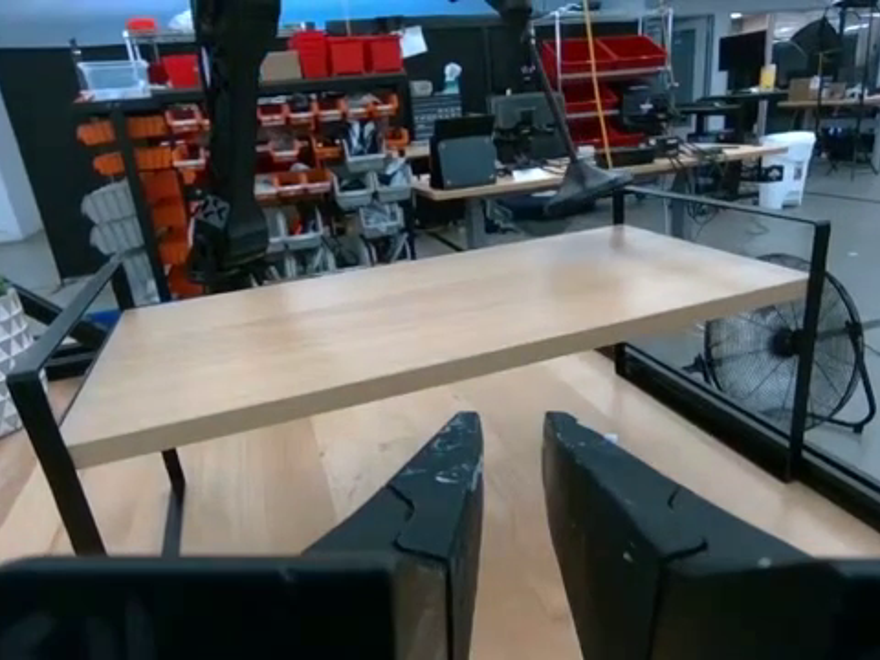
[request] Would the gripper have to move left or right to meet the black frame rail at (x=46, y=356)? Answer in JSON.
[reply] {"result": "left"}
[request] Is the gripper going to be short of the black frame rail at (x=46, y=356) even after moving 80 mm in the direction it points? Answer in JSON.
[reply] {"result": true}
